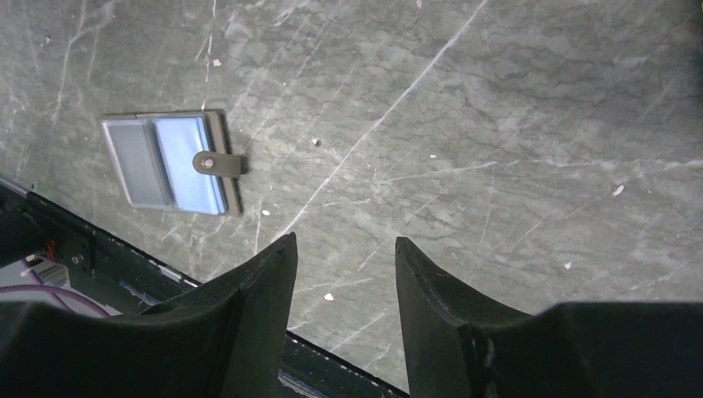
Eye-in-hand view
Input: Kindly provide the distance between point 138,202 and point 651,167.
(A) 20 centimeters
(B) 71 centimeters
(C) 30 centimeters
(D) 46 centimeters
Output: D
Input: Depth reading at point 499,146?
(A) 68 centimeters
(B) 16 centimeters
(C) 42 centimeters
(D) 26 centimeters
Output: D
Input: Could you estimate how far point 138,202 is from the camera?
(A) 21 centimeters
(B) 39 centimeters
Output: B
